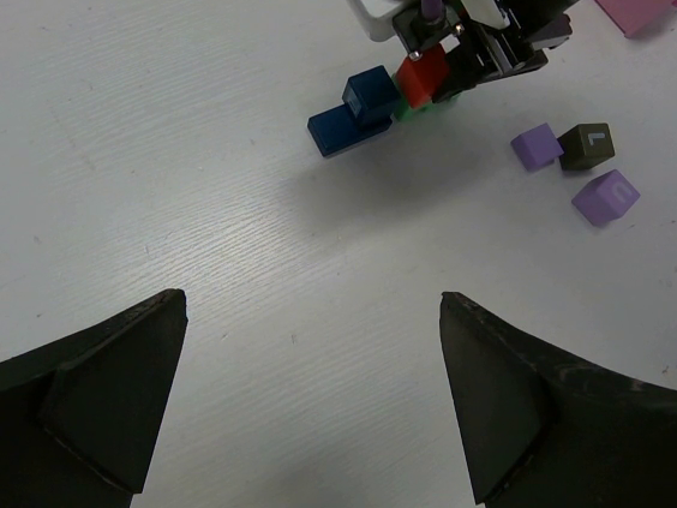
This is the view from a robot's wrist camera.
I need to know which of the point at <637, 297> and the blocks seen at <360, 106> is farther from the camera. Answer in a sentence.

Measured from the camera, the farther of the point at <637, 297> and the blocks seen at <360, 106> is the point at <637, 297>.

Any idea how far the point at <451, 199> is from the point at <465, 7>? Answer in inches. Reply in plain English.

Straight-line distance, the point at <451, 199> to the point at <465, 7>: 7.3 in.

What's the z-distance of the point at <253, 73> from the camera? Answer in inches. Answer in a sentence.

Measured from the camera, the point at <253, 73> is 14.6 in away.

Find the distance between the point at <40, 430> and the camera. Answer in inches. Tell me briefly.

The depth at the point at <40, 430> is 2.9 in.

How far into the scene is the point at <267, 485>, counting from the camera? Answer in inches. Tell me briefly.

The depth at the point at <267, 485> is 12.5 in.

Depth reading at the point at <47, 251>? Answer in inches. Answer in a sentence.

In this image, the depth of the point at <47, 251> is roughly 12.6 in.

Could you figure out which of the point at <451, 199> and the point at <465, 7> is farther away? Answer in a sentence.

Seen from the camera, of the point at <451, 199> and the point at <465, 7> the further one is the point at <451, 199>.

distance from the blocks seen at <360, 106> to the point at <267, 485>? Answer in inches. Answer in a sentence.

The distance from the blocks seen at <360, 106> to the point at <267, 485> is 10.7 in.

